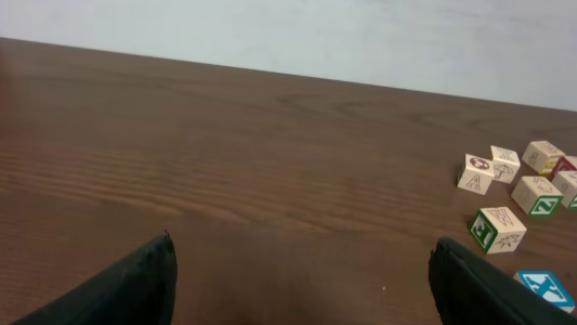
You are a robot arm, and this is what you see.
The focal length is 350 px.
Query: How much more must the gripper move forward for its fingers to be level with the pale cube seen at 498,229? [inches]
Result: 6.5 in
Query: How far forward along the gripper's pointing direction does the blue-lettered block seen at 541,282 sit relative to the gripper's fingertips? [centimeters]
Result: 11.5 cm
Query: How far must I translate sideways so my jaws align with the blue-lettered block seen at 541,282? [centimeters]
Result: 18.0 cm right
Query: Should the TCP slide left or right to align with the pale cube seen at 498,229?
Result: right
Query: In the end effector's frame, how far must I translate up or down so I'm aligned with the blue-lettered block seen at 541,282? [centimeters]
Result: 14.6 cm down
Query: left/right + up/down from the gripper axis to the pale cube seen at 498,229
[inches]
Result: 6.7 in right / 5.5 in down
